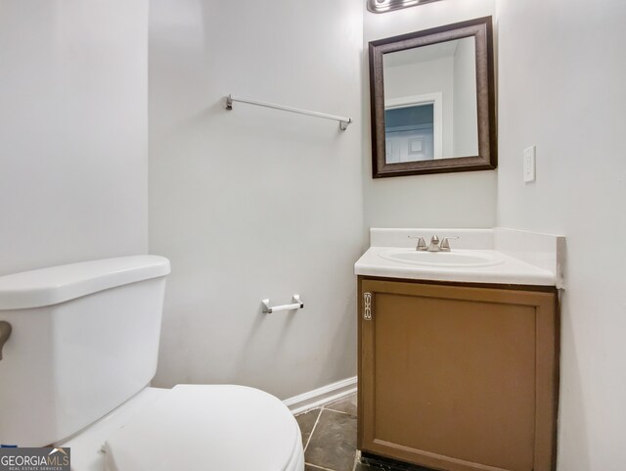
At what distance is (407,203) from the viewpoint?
140 centimetres

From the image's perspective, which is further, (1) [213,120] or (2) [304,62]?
(2) [304,62]

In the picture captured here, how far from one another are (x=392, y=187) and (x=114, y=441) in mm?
1410

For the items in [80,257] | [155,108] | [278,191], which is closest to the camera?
[80,257]

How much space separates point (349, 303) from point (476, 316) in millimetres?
677

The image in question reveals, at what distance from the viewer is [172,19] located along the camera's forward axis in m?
0.96

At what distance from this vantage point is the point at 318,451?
1017 mm

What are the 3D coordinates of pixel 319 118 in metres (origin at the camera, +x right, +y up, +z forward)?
(0.03, 0.58, 1.28)

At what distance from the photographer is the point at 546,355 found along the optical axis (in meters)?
0.73

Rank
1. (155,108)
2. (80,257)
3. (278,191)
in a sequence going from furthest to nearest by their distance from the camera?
(278,191), (155,108), (80,257)

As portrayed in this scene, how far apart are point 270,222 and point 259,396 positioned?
2.24ft

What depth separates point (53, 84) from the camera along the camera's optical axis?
2.43ft

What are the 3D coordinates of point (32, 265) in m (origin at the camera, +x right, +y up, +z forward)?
(-0.77, -0.08, 0.70)

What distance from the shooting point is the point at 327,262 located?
51.9 inches

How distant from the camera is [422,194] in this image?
137 centimetres

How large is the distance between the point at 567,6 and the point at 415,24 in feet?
2.76

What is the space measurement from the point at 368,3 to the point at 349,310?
5.53ft

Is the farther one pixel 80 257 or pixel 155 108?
pixel 155 108

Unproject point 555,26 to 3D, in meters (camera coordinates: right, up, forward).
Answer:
(0.71, 0.61, 0.75)

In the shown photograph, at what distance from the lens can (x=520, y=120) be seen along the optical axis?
0.98m

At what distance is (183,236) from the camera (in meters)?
0.99

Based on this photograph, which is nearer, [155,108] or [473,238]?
[155,108]

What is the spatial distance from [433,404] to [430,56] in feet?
5.16
